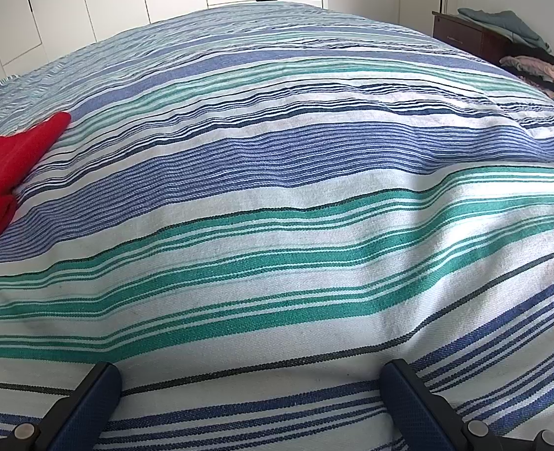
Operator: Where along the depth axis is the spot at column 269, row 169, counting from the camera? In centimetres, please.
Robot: About 16.7cm.
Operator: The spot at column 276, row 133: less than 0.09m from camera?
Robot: No.
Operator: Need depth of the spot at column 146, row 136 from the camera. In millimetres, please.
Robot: About 215mm.
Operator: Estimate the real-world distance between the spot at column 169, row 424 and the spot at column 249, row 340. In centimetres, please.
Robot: About 4.1cm.
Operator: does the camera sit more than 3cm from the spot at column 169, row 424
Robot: Yes.
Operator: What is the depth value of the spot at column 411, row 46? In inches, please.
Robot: About 14.9in.
